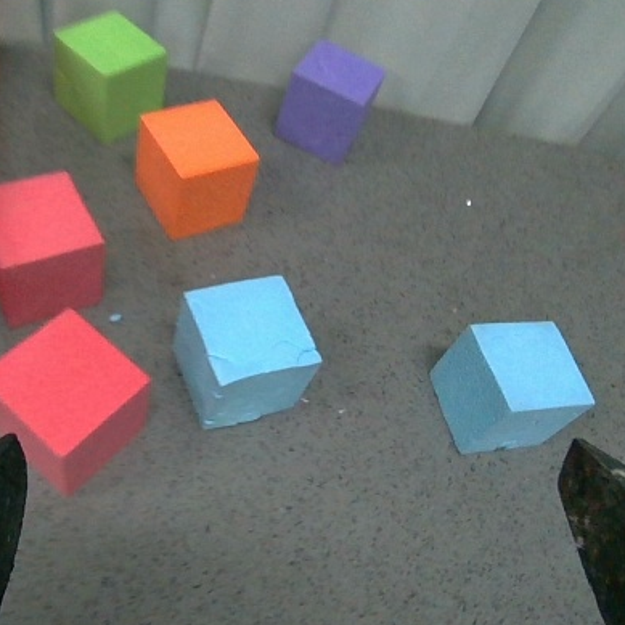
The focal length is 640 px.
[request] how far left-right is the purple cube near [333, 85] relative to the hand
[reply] 7.2 cm right or so.
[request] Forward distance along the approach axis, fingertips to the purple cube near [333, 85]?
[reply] Approx. 44.4 cm.
